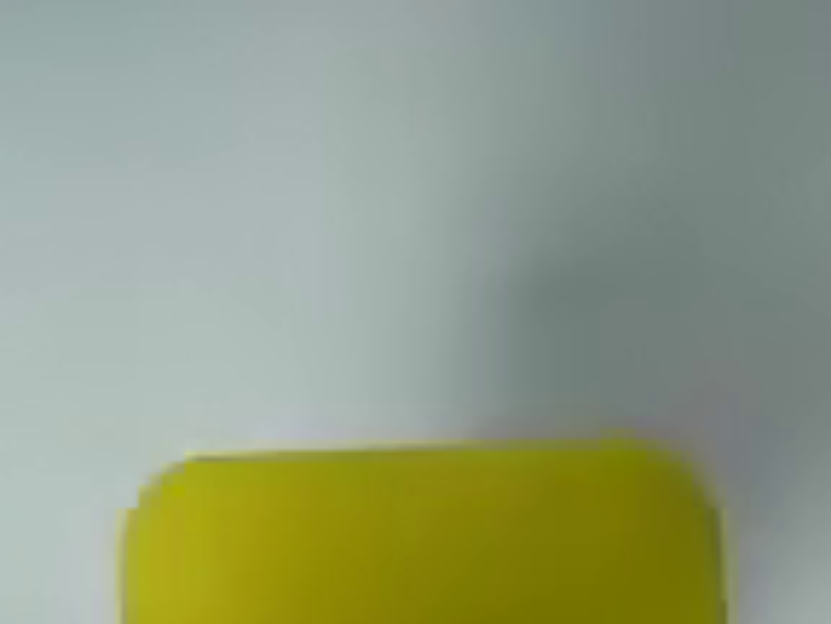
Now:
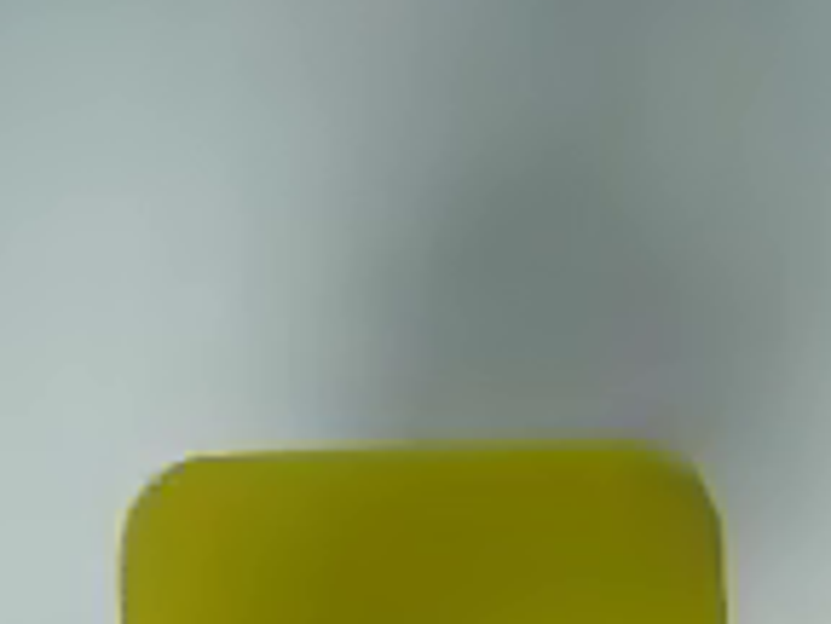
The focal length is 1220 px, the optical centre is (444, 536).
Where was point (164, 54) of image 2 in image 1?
out of view
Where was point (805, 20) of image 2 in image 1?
[432, 187]
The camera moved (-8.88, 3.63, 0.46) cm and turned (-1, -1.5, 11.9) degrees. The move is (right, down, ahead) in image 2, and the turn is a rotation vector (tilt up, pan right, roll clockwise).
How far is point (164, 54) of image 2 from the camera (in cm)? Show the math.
In image 1: out of view, so can't triangulate
Estimated depth ≈ 23.6 cm
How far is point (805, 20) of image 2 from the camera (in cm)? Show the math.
In image 1: (432, 187)
Lens distortion: too large to triangulate
Estimated depth ≈ 23.8 cm
